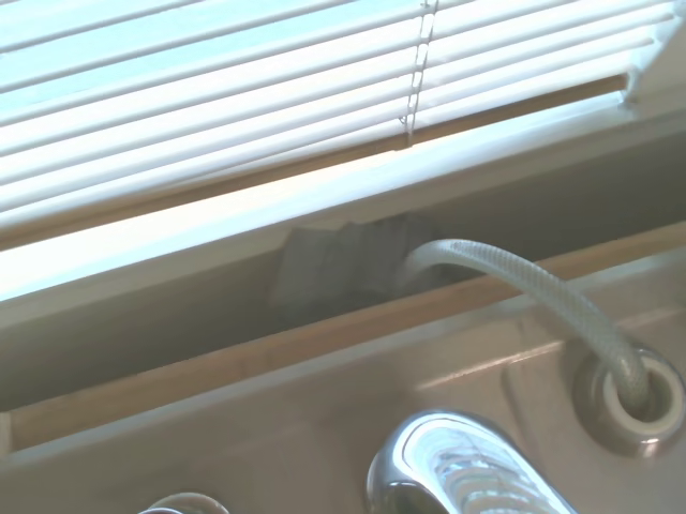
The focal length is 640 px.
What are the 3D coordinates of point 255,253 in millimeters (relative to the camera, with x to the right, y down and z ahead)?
(-63, -5, 422)

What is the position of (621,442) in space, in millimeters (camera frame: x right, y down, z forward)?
(113, 77, 273)

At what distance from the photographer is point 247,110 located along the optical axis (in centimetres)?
32.7

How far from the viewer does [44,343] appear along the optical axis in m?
0.43

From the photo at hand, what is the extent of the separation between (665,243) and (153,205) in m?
0.27

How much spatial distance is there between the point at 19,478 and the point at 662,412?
273 millimetres

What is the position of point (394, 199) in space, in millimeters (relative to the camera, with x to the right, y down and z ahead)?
(28, -40, 419)

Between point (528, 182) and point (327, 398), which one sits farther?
point (528, 182)

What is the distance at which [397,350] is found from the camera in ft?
0.96

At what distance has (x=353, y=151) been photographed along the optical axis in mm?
380

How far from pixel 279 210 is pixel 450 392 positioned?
0.577ft

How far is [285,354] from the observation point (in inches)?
12.50

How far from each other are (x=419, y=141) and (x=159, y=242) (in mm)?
172

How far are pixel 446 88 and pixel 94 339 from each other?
0.952 ft

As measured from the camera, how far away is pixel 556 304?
10.87 inches

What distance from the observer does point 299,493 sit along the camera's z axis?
0.906 ft

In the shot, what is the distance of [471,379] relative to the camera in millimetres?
288

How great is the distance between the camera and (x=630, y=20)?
0.35 m

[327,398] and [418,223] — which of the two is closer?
[327,398]

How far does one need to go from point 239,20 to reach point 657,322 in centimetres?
23.1
